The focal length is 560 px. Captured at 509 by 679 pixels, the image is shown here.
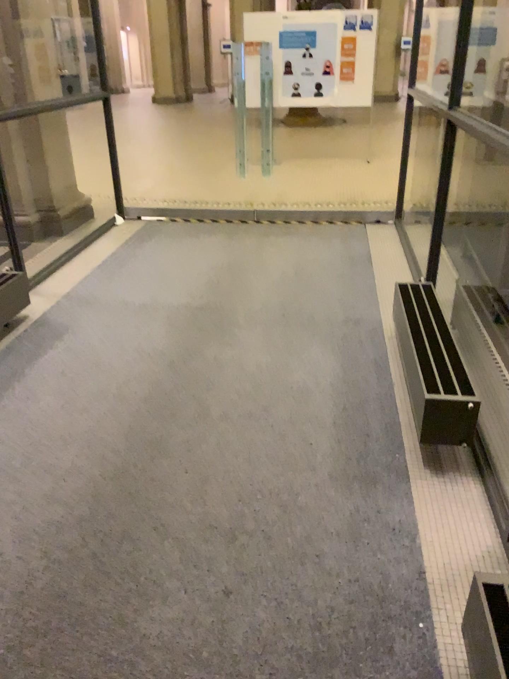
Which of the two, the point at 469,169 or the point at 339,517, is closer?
the point at 339,517

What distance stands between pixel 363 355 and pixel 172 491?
1.32 metres

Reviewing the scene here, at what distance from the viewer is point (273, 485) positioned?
2.11m

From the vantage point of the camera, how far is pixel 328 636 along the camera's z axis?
156cm

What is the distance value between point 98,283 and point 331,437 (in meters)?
2.32

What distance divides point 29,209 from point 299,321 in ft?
9.42

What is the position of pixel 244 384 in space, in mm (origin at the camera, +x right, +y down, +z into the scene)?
(-46, 256, 2744)

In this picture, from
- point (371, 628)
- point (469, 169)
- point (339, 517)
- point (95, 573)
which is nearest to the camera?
point (371, 628)

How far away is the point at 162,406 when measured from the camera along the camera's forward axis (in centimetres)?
259

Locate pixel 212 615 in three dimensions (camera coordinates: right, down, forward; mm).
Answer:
(-119, 815, 1617)

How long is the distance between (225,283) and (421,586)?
8.56 ft

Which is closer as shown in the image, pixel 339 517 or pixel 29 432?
pixel 339 517

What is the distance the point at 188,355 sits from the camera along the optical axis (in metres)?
3.02

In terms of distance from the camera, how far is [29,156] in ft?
16.3

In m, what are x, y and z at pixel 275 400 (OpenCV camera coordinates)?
(0.10, 0.32, 2.61)

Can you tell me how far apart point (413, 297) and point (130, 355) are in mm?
1534

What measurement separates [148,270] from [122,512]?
8.21ft

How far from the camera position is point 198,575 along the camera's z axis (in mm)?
1739

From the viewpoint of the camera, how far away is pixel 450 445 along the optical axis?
2.22 metres

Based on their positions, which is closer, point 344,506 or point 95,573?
point 95,573

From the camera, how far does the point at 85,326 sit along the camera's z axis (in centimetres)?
337

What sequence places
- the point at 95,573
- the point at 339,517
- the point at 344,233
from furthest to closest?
the point at 344,233 > the point at 339,517 > the point at 95,573

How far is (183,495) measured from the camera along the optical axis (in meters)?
2.06
